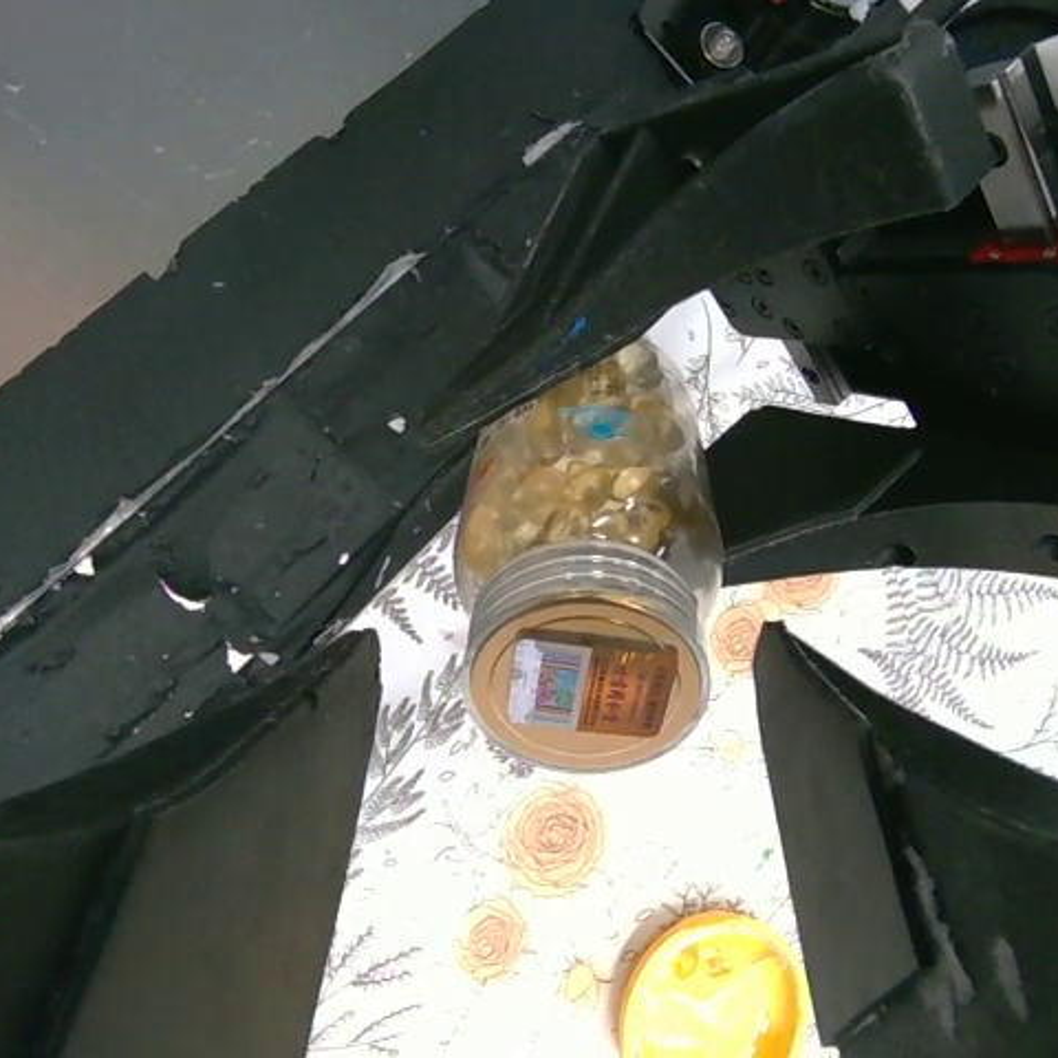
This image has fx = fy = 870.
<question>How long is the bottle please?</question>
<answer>76 mm.</answer>
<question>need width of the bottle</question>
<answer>49 mm.</answer>
